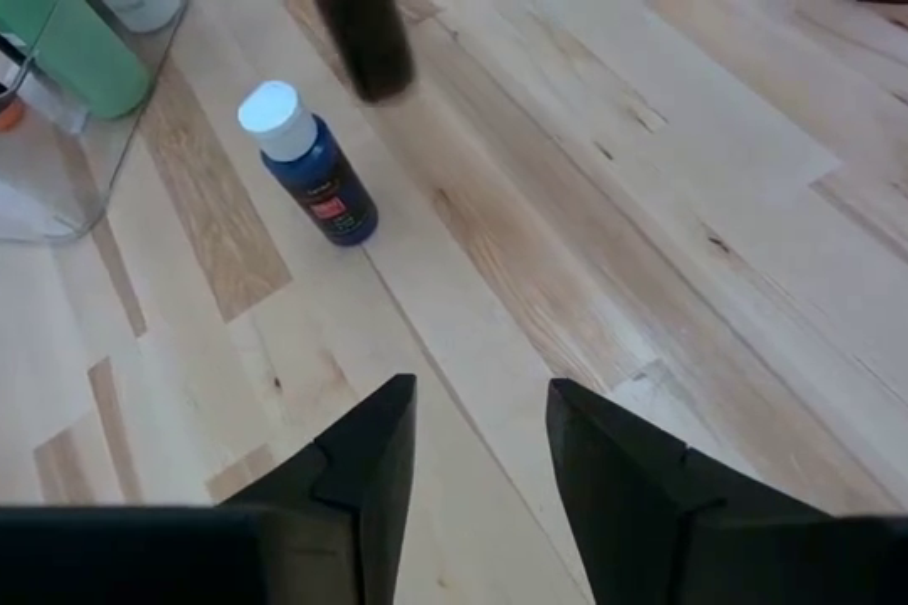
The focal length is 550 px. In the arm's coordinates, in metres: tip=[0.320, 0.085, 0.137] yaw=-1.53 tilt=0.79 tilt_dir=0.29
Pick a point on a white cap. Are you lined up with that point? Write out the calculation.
White cap: at (276, 118)
Where the gripper would land, going straight down: (542, 475)
Offset right in the picture ~ -0.090 m
Offset up in the picture ~ 0.130 m
Picture right, in the arm's axes = (cos(yaw), sin(yaw)) = (cos(-1.53), sin(-1.53)) = (0.041, -0.999)
Picture up, in the arm's axes = (-sin(yaw), cos(yaw)) = (0.999, 0.041)
Move = offset right * picture right + offset up * picture up = -0.090 * (0.041, -0.999) + 0.130 * (0.999, 0.041) = (0.126, 0.095) m
Target = tip + move = (0.320, 0.085) + (0.126, 0.095) = (0.446, 0.180) m
Distance to move = sqrt(0.126**2 + 0.095**2) = 0.158 m
Lined up (within 0.02 m)? 0.158 >= 0.02, so no
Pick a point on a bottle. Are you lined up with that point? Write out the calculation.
Bottle: at (306, 162)
Where the gripper would land, going straight down: (542, 475)
Offset right in the picture ~ -0.088 m
Offset up in the picture ~ 0.126 m
Picture right, in the arm's axes = (cos(yaw), sin(yaw)) = (cos(-1.53), sin(-1.53)) = (0.041, -0.999)
Picture up, in the arm's axes = (-sin(yaw), cos(yaw)) = (0.999, 0.041)
Move = offset right * picture right + offset up * picture up = -0.088 * (0.041, -0.999) + 0.126 * (0.999, 0.041) = (0.122, 0.093) m
Target = tip + move = (0.320, 0.085) + (0.122, 0.093) = (0.442, 0.178) m
Distance to move = sqrt(0.122**2 + 0.093**2) = 0.153 m
Lined up (within 0.02 m)? 0.153 >= 0.02, so no
